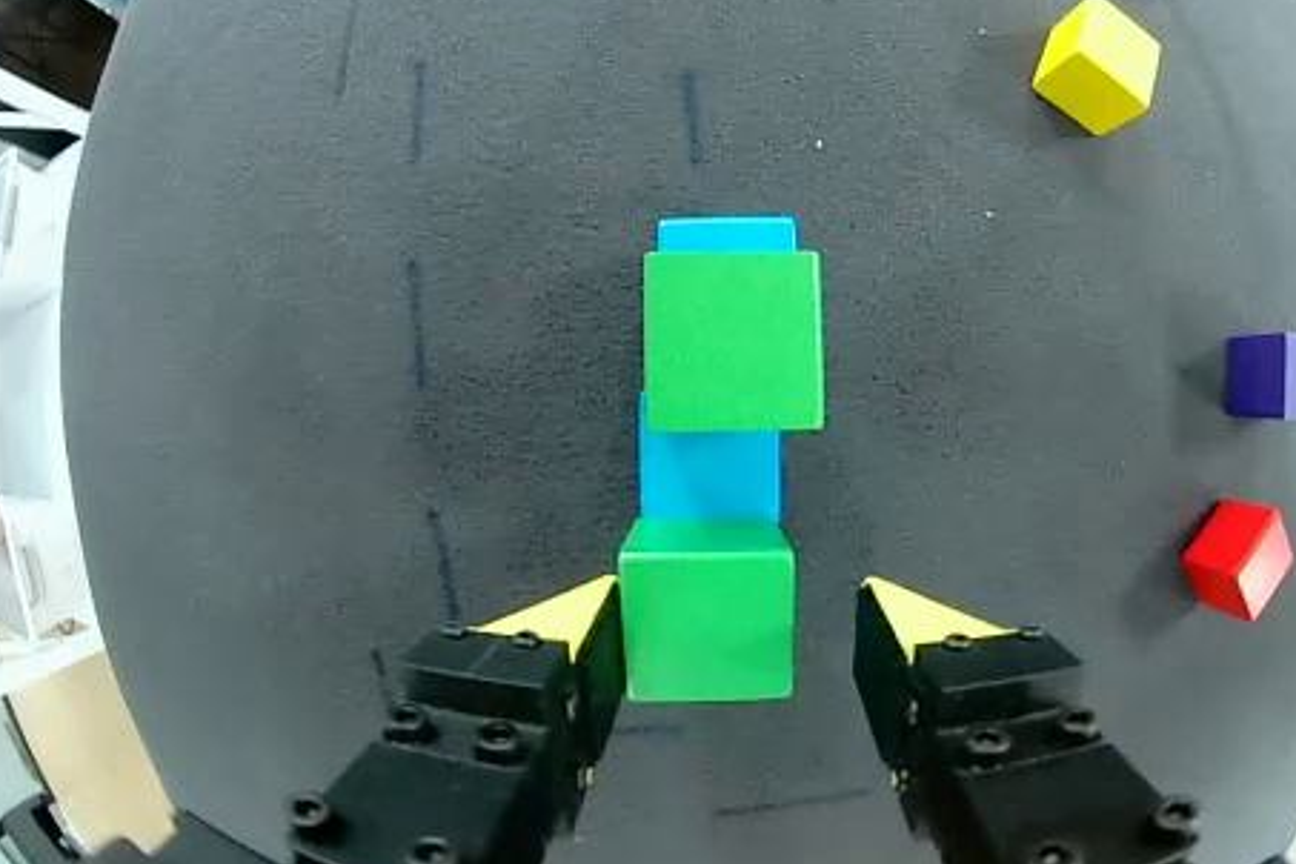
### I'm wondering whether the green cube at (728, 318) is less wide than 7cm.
Yes

